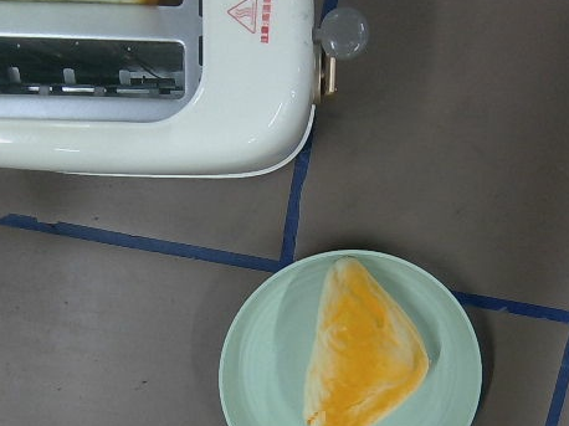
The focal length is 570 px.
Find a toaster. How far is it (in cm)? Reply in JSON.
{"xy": [206, 85], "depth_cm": 26.7}
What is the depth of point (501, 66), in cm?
42.5
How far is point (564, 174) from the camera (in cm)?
43.9
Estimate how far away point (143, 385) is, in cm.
45.4
